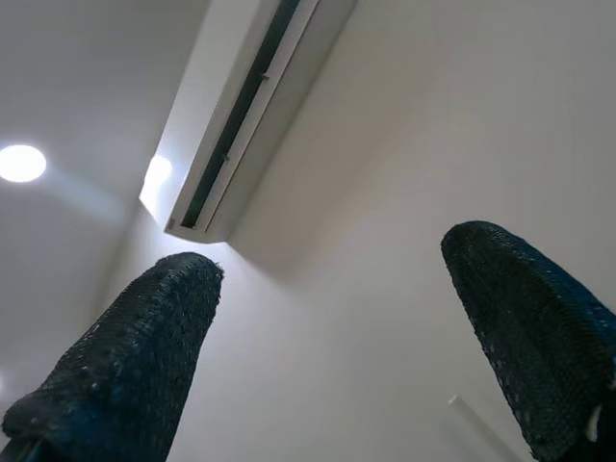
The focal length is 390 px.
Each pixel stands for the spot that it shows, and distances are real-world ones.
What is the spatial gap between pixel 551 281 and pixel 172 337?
6.8 centimetres

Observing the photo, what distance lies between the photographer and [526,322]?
0.072m

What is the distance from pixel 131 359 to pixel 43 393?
0.012m

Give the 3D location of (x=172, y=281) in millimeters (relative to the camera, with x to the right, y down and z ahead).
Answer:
(-28, 10, 78)

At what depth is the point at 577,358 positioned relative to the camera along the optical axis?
0.199 ft

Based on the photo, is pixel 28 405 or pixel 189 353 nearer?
pixel 28 405

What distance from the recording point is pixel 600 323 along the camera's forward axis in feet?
0.197

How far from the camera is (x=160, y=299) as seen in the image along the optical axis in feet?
0.236

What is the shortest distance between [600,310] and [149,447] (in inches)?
2.96

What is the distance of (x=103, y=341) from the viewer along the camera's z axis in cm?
6.2

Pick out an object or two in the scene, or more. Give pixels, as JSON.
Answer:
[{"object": "white wall-mounted air conditioner", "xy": [242, 115]}]

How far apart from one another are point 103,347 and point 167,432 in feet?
0.062

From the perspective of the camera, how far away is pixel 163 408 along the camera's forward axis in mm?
65

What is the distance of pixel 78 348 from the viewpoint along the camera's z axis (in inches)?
2.44

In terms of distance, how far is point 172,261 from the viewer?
0.088 metres

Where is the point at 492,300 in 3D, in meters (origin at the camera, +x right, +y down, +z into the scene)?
(0.037, 0.015, 0.082)
